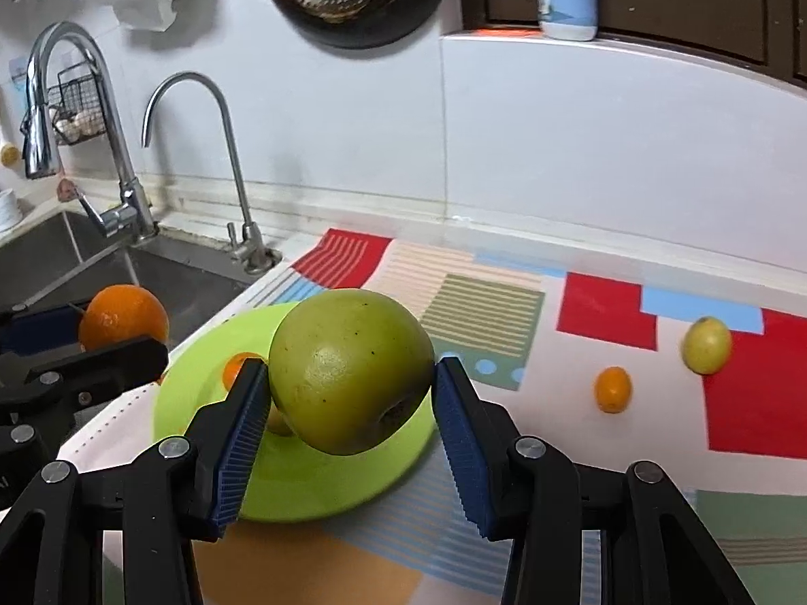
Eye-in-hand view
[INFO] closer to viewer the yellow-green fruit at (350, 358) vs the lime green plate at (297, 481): the yellow-green fruit
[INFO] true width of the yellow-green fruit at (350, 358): 0.044 m
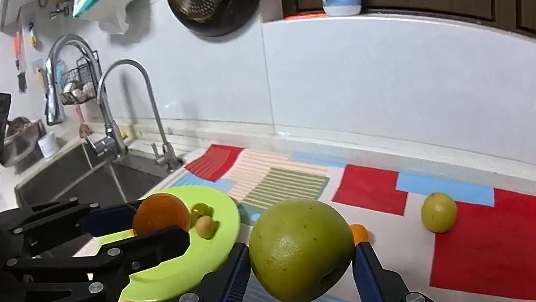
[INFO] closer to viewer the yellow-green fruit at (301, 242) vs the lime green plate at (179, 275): the yellow-green fruit
